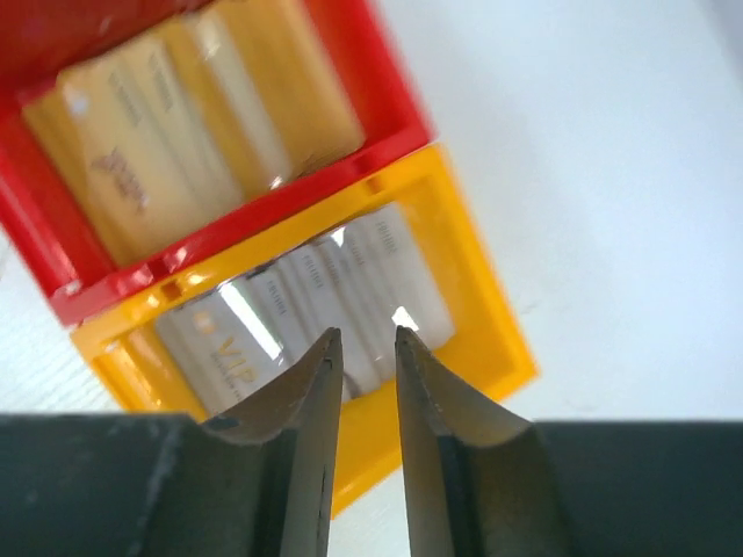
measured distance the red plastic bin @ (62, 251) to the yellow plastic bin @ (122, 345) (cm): 4.7
